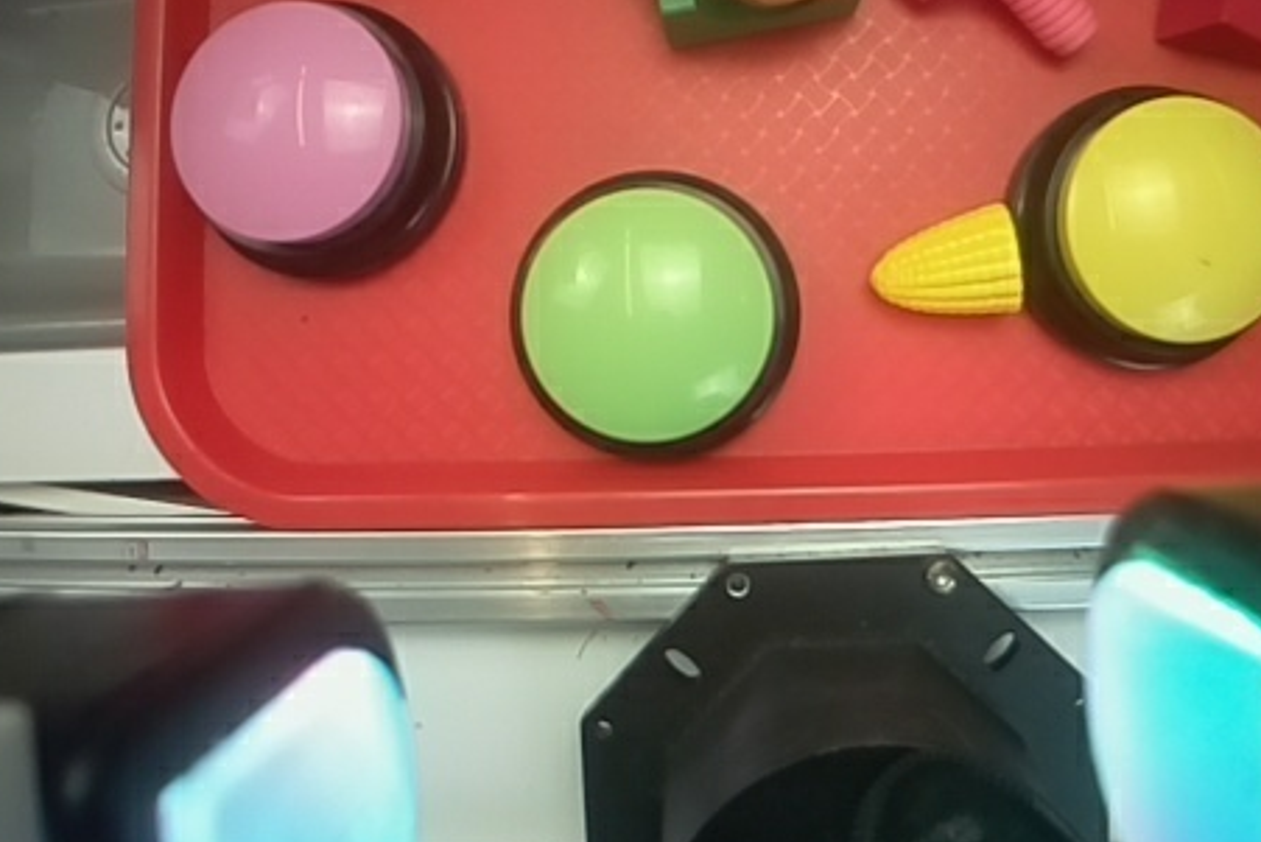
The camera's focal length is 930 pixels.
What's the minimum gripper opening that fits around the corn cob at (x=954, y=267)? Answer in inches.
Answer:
1.1 in
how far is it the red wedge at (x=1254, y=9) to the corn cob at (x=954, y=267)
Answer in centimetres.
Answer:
12.8 cm
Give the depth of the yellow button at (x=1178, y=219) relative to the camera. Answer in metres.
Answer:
0.257 m
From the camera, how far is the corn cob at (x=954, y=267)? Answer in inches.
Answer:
10.6 in
